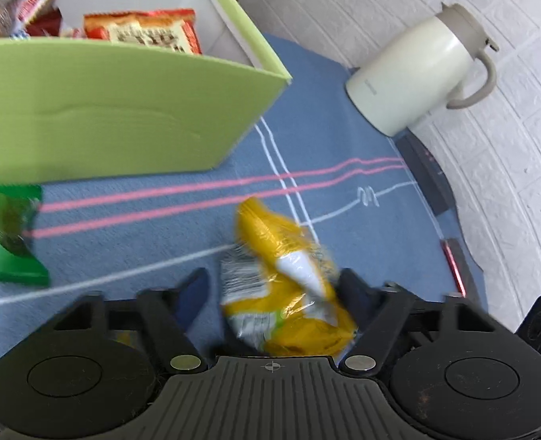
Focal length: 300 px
Can you tell if the point at column 92, row 43 is closer to the camera than the point at column 139, row 152? True or false?
Answer: true
Can you tell how far the point at column 411, row 217 is from the camera?
Answer: 37.6 centimeters
What is the distance between the camera and the point at column 79, row 97?
Answer: 9.4 centimeters
Taking the point at column 162, row 123 as the closer one, how much farther is the point at column 507, row 318?
Answer: 26.9 centimeters
The point at column 449, row 176 is how far from the camera?
Answer: 47.7 centimeters
Please give distance of the point at column 507, row 318 from the point at column 411, row 217.
Answer: 32.1 centimeters
